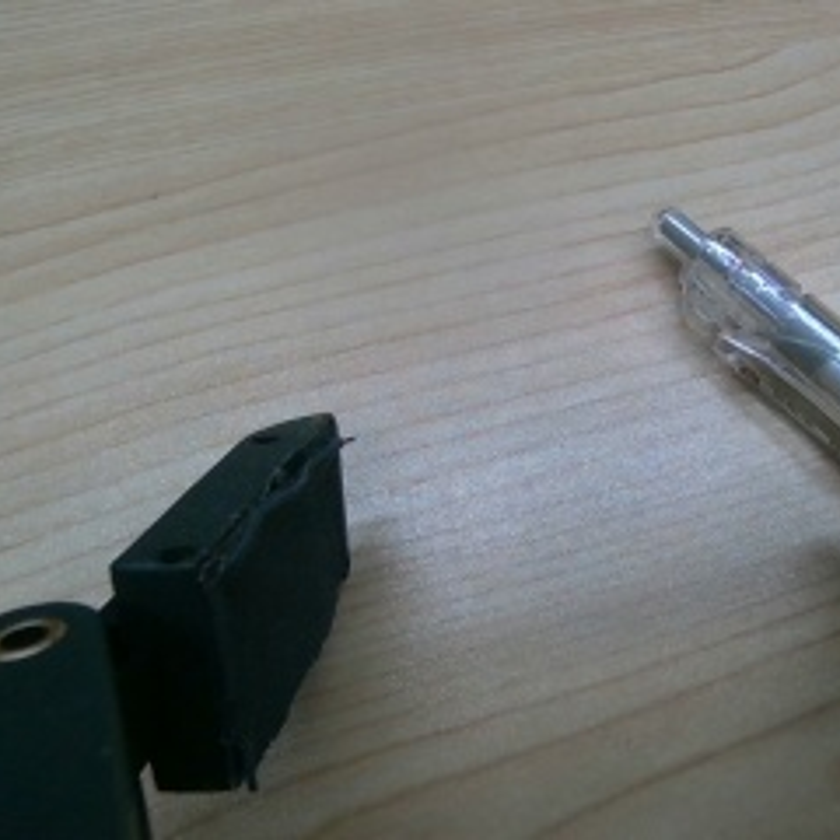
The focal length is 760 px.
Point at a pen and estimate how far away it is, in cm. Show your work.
Position in the image: (778, 341)
Edge pixels: (752, 383), (823, 305)
Apparent size = √((823 - 752)² + (383 - 305)²) = 105 px
Real size ≈ 1.5 cm
Distance from the camera = focal length · real size / apparent size = 760 · 1.5 / 105 = 10.9 cm
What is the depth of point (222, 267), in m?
0.130
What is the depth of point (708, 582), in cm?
10.4
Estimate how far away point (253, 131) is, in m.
0.147
